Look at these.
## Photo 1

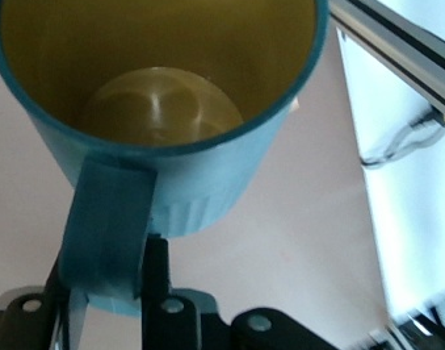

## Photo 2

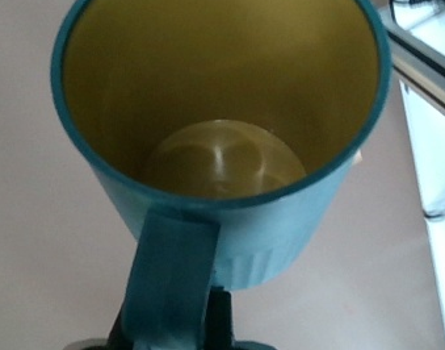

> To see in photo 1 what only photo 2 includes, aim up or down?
up
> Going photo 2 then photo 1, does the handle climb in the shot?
yes
